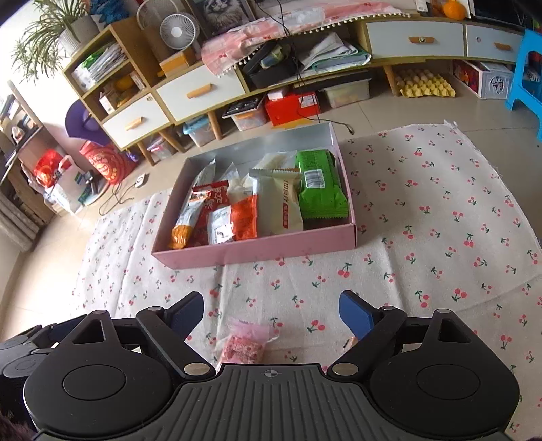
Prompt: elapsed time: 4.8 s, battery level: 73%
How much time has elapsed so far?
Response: So far, 4.8 s have elapsed.

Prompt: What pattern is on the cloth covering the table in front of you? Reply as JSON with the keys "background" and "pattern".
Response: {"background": "white", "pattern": "small scattered red and dark spots"}

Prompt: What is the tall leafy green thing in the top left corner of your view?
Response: A potted plant

Prompt: what is distance of the pink box seen at column 257, row 249 to the camera
(Unit: meters) Format: JSON
Response: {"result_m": 0.277}

Prompt: Straight-line distance, the pink box seen at column 257, row 249 to point column 438, row 55, in meters? Format: JSON
Response: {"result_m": 1.129}

Prompt: Point column 145, row 96 from point column 254, row 238, distance, in meters? Format: JSON
Response: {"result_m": 1.065}

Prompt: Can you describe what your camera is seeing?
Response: A black gripper reaches over a table with a patterned cloth, where a box holds several packets and another packet lies nearby, with drawers and assorted household items behind.

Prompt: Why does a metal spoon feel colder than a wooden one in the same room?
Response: Metal conducts heat away from your hand faster than wood does.

